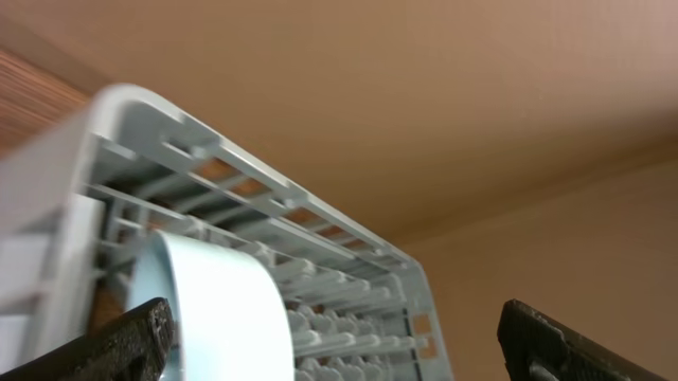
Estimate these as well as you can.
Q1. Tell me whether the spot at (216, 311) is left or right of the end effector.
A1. left

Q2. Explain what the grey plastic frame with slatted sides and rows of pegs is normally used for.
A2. It is normally used to hold washed dishes while they drain and dry.

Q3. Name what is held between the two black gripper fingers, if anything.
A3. Nothing

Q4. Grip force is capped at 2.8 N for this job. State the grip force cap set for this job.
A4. The grip force is capped at 2.8 N.

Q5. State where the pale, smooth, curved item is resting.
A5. The pale curved item is in the grey plastic rack.

